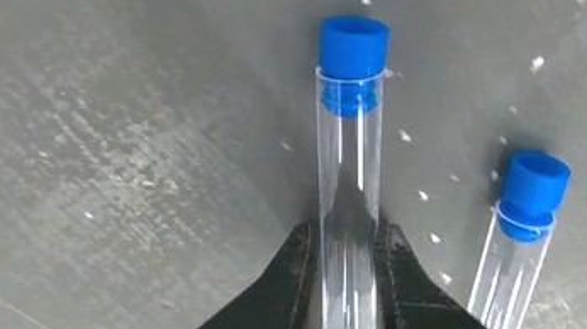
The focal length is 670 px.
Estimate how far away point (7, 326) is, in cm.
16.0
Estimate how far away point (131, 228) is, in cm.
14.9
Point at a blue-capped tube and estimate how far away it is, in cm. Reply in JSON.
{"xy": [350, 72], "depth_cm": 12.5}
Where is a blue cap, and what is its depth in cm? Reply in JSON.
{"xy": [535, 182], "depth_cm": 13.5}
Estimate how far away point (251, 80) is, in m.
0.134
